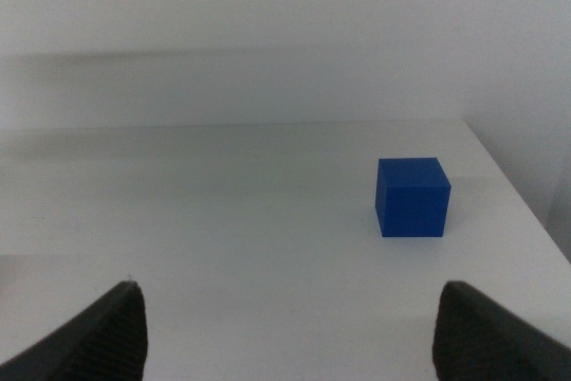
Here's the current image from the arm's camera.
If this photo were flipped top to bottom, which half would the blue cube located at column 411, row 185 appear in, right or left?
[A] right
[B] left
[A]
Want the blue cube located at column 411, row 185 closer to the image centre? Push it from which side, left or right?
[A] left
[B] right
[B]
